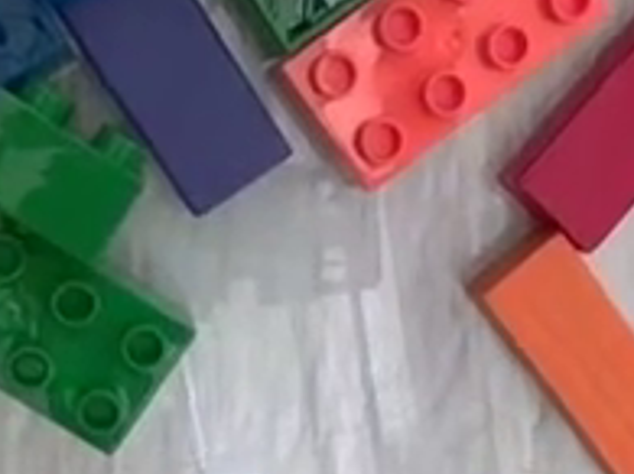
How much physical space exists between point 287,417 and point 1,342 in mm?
68

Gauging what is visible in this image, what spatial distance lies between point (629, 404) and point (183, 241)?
0.108 metres

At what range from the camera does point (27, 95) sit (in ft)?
0.682

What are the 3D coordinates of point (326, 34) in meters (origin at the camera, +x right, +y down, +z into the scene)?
(0.002, -0.039, 0.216)

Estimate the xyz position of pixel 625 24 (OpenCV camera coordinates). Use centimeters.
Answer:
(7.1, -4.8, 24.8)

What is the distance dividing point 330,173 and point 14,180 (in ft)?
0.234

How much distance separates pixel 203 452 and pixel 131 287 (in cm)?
4.9

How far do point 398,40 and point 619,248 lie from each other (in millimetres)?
79

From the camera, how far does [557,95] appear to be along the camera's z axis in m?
0.246

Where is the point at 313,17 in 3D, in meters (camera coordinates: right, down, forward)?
(0.000, -0.043, 0.217)

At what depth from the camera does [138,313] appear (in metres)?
0.214

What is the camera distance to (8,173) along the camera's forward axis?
20.0 cm

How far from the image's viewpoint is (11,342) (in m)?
0.212

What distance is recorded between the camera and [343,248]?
0.243m

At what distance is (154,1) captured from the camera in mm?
215

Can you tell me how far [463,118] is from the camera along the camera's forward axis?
0.732 feet

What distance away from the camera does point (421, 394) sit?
0.816 ft
